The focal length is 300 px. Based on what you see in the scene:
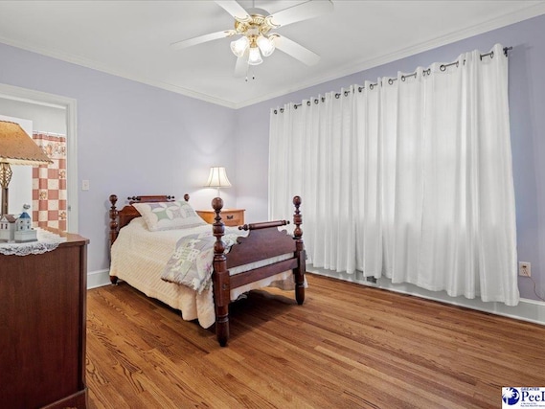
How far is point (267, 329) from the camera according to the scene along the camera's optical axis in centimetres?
235

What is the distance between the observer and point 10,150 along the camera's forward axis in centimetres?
146

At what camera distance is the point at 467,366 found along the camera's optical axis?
1881mm

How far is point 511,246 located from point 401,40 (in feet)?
6.98

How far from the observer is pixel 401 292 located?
3.25 metres

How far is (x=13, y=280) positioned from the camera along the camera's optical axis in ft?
4.04

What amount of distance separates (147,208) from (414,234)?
2.87 m

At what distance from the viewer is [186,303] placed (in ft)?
7.30

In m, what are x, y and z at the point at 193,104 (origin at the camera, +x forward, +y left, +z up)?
(4.31, 1.17, 1.46)

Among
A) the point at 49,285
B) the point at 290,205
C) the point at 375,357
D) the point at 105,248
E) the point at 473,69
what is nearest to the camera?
the point at 49,285

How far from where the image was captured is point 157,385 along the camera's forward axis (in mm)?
1641

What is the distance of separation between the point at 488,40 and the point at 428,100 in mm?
633

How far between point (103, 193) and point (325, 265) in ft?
9.14

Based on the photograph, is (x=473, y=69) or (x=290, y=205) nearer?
(x=473, y=69)

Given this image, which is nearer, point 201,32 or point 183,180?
point 201,32

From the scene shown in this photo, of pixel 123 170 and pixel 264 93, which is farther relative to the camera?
pixel 264 93

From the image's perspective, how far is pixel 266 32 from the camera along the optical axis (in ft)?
7.18

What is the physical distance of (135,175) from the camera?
12.0 ft

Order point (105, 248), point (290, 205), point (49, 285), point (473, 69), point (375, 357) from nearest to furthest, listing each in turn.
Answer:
point (49, 285) < point (375, 357) < point (473, 69) < point (105, 248) < point (290, 205)

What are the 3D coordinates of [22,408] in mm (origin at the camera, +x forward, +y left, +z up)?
(1263, 1101, -897)

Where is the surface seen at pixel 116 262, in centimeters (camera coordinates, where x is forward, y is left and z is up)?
(328, 176, -66)

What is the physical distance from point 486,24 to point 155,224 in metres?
3.63

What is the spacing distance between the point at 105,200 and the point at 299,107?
8.88 ft
